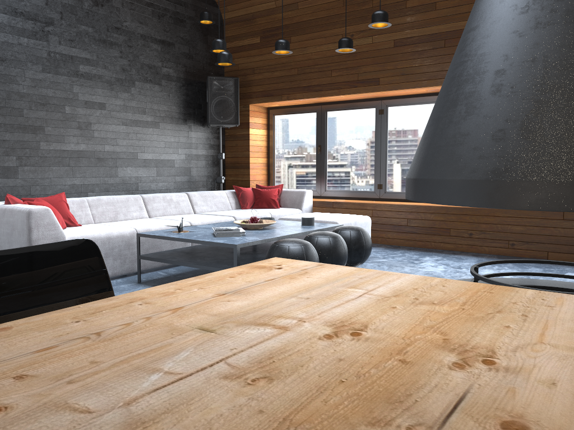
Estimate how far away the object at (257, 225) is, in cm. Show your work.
Edges: (234, 223), (276, 222)
True size ≈ 38.4 cm
Apparent size = sqrt((276 - 234)^2 + (223 - 222)^2) = 42 px
Focal length ≈ 500 px
Depth = focal length * true size / apparent size = 500 * 38.4 / 42 = 457.1 cm
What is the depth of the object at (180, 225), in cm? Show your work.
Edges: (165, 225), (190, 225)
True size ≈ 21.2 cm
Apparent size = 190 - 165 = 25 px
Depth = focal length * true size / apparent size = 500 * 21.2 / 25 = 424.0 cm
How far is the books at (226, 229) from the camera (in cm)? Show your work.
Edges: (212, 228), (240, 229)
True size ≈ 23.3 cm
Apparent size = sqrt((240 - 212)^2 + (229 - 228)^2) = 28 px
Depth = focal length * true size / apparent size = 500 * 23.3 / 28 = 416.1 cm
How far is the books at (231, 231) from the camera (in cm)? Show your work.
Edges: (213, 232), (245, 231)
True size ≈ 26.8 cm
Apparent size = sqrt((245 - 213)^2 + (232 - 231)^2) = 32 px
Depth = focal length * true size / apparent size = 500 * 26.8 / 32 = 418.8 cm
